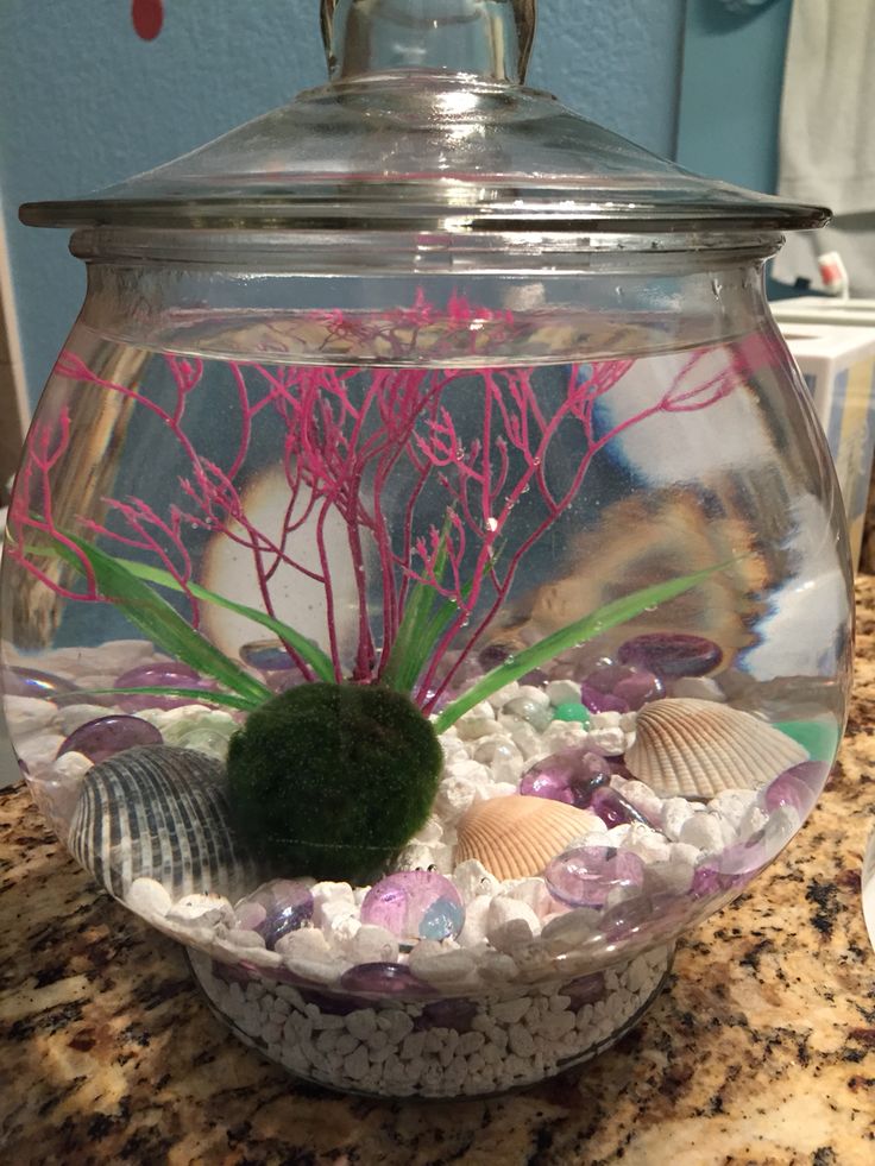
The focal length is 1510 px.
Question: the depth at the pink branch coral near x=372, y=474?
A. 0.175 meters
B. 0.408 meters
C. 0.621 meters
D. 0.267 meters
Answer: B

Question: The small white shell near x=705, y=749 farther than the glass lid rim near x=429, y=209 by?
A. 0.146 meters
B. 0.235 meters
C. 0.091 meters
Answer: C

Question: Find the real distance, not the image one, between the green marimo moss ball near x=332, y=779 and the glass lid rim near x=429, y=209.
A. 0.067 meters
B. 0.284 meters
C. 0.138 meters
D. 0.032 meters
Answer: C

Question: What distance is the scallop shell near x=158, y=824 from the camera at?
A. 0.365 meters
B. 0.591 meters
Answer: A

Question: Work out whether the point at x=411, y=626 or the green marimo moss ball near x=332, y=779 is the more distant one.
A. the point at x=411, y=626
B. the green marimo moss ball near x=332, y=779
Answer: A

Question: camera to the point at x=312, y=140 distance pls
A. 0.761 meters
B. 0.353 meters
Answer: B

